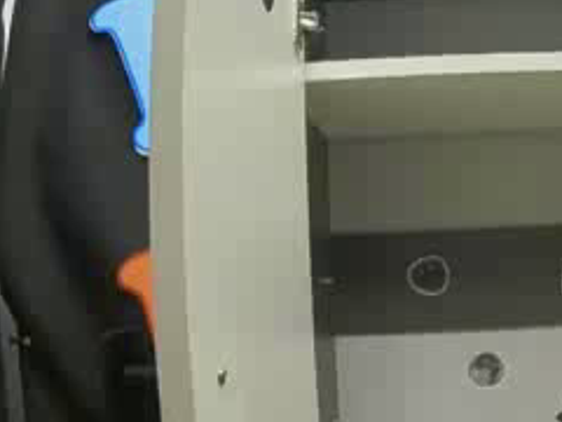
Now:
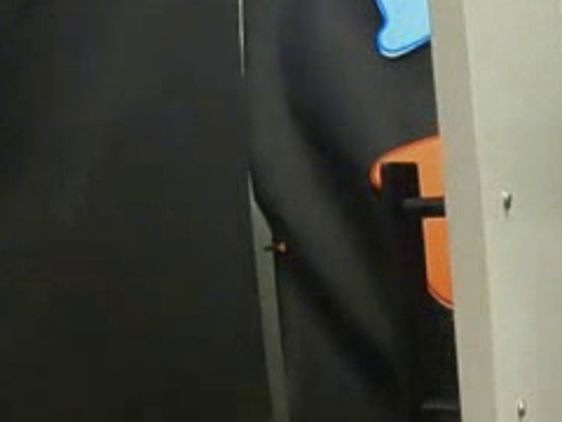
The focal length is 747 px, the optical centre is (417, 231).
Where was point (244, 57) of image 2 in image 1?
[1, 140]
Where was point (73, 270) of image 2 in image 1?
out of view
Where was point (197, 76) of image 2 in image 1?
out of view
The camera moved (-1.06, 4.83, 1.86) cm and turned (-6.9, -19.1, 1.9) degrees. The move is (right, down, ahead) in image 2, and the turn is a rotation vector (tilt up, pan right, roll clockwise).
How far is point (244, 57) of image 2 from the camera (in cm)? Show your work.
Match in image 1: (1, 140)
Lens distortion: too large to triangulate
Depth ≈ 146.6 cm
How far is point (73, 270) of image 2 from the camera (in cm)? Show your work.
Match in image 1: out of view, so can't triangulate
Depth ≈ 105.5 cm
